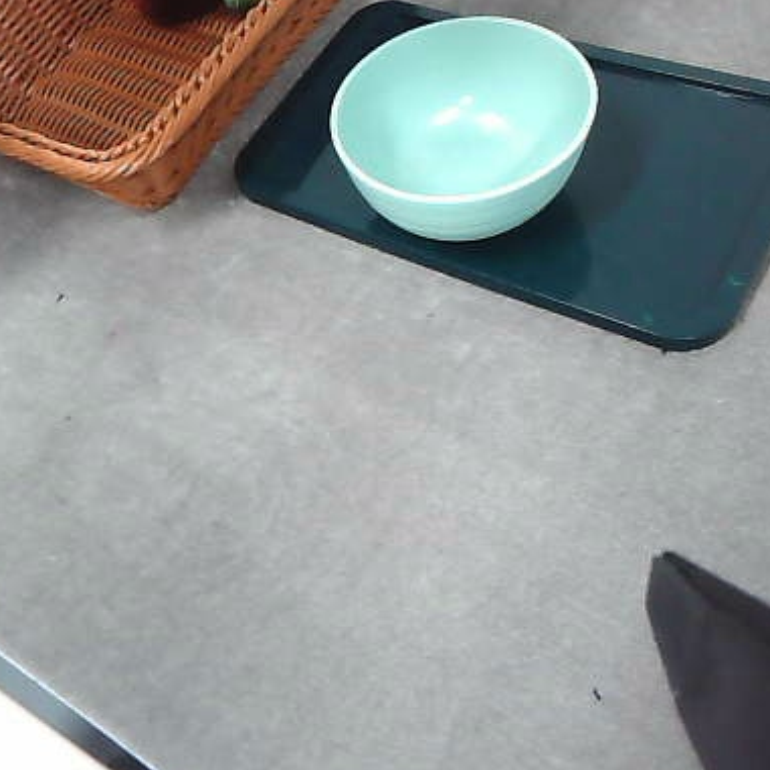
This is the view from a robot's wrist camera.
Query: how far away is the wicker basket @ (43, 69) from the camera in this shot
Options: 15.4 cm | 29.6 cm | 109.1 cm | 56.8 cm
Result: 56.8 cm
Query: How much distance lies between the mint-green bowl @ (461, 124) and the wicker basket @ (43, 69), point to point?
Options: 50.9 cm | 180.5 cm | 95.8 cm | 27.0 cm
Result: 27.0 cm
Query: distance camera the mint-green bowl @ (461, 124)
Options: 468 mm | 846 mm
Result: 468 mm
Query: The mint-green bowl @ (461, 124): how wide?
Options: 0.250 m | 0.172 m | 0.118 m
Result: 0.118 m
